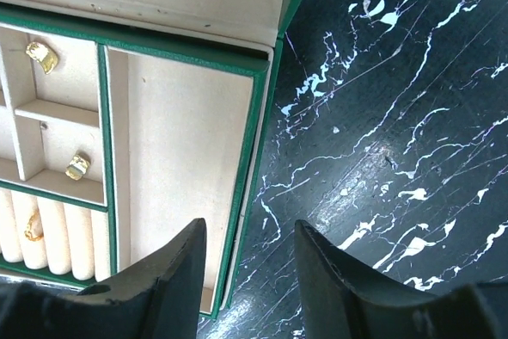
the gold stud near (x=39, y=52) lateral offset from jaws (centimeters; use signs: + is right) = -9.8
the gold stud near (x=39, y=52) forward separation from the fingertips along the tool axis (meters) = 0.066
